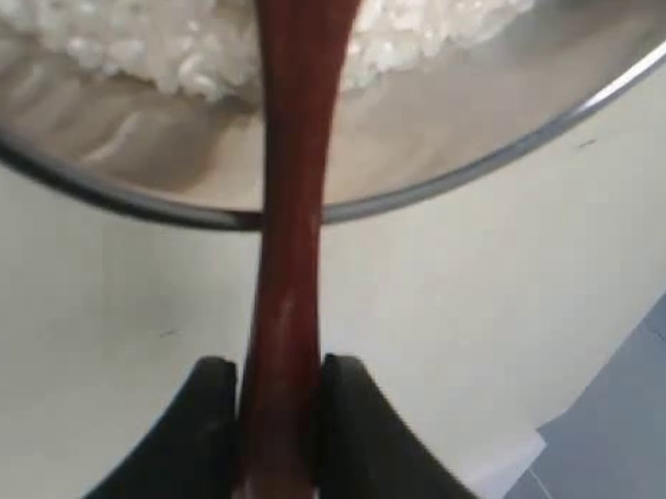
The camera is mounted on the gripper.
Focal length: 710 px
The real-world distance between the bowl at <43, 156> and the reddish-brown wooden spoon at <289, 235> is approximately 3.6 cm.
The bowl at <43, 156> lies at roughly 6.9 cm from the camera.
Of the reddish-brown wooden spoon at <289, 235> and the point at <110, 422>, the lower depth value goes to the reddish-brown wooden spoon at <289, 235>.
The camera is separated from the point at <479, 32> by 12.1 cm.
For the point at <180, 117> versus the point at <383, 94>, closer to the camera is the point at <180, 117>.
From where the picture was taken, the point at <261, 222> is about 9.7 cm away.
